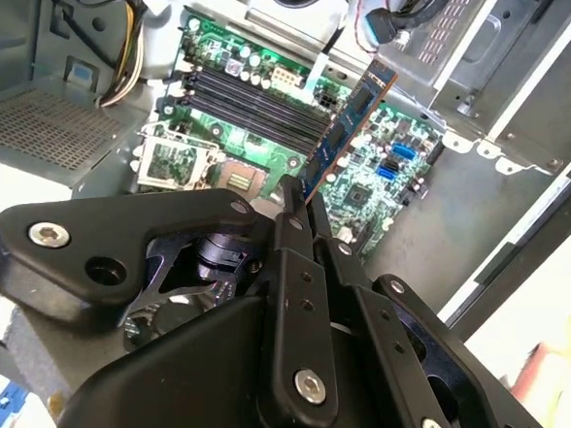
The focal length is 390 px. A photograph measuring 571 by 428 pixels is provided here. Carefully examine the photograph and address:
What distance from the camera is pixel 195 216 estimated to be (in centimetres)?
9.9

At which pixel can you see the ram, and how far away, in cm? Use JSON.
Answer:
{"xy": [352, 126], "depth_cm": 14.9}

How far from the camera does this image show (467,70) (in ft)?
1.087

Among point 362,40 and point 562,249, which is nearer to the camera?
point 562,249

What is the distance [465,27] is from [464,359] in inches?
6.63

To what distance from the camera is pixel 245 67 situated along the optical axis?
309 mm

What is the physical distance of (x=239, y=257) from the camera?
0.112m

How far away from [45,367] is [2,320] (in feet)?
0.050

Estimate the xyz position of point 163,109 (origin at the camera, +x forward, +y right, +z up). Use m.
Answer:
(0.326, -0.104, 0.090)

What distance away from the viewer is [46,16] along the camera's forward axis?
0.298 m

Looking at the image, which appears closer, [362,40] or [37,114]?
[37,114]

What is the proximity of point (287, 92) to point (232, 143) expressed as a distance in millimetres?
67

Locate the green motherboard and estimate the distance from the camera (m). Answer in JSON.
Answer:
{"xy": [381, 176], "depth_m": 0.357}

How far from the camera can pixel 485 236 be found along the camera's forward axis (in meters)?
0.271

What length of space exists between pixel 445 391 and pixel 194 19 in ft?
0.979

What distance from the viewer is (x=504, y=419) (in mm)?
81

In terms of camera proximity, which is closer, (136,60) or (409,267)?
(136,60)

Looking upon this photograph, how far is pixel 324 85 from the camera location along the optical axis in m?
0.321

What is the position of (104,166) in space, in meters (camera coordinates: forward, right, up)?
(0.254, -0.121, 0.032)
